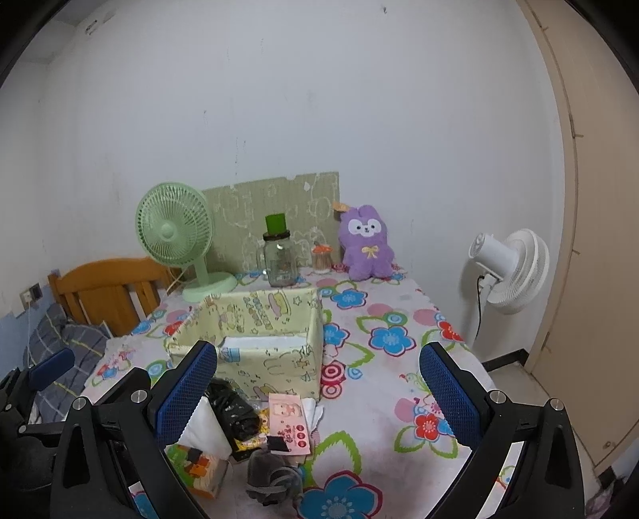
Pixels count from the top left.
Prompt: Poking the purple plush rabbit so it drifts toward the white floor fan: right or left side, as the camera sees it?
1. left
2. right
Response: 1

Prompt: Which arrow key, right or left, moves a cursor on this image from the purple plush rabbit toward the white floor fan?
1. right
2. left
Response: 1

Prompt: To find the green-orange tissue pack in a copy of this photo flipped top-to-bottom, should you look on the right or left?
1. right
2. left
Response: 2

